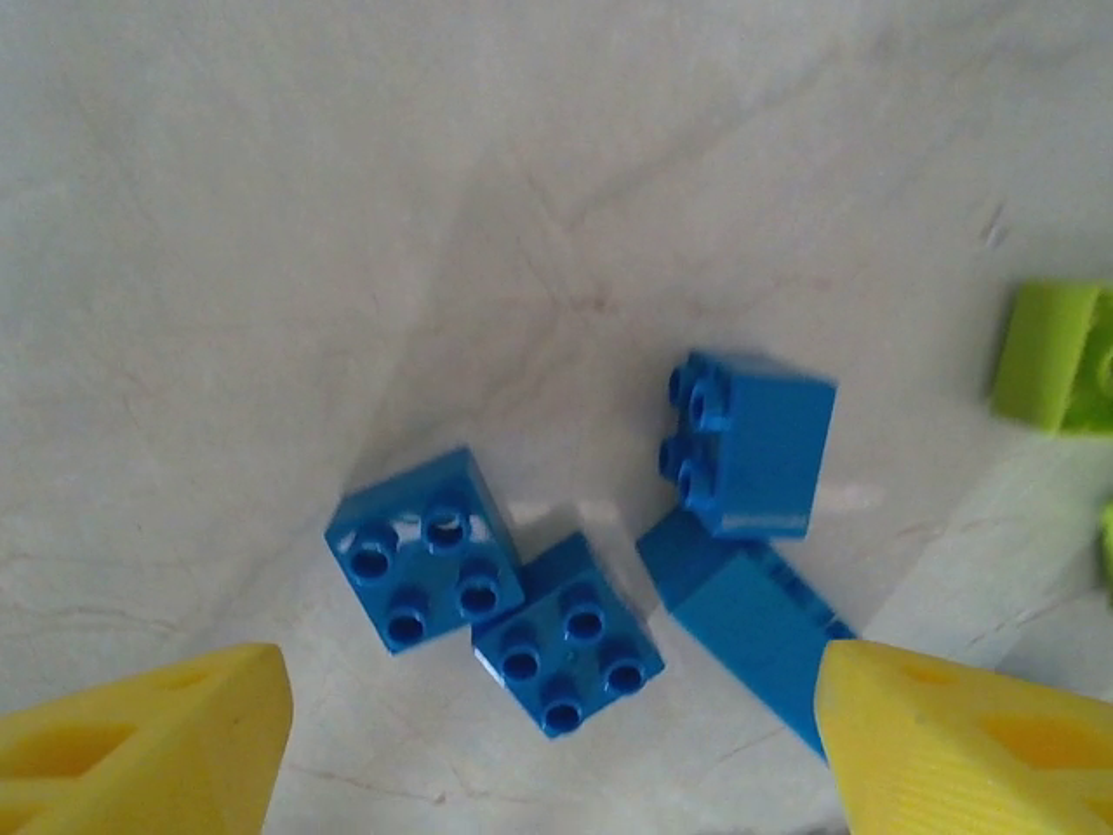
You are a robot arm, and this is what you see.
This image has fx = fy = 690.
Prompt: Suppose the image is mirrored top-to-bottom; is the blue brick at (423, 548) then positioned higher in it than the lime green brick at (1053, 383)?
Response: yes

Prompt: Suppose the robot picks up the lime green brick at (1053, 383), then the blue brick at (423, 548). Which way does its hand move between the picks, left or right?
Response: left

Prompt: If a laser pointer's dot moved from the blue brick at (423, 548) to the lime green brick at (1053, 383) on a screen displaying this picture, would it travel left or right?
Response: right

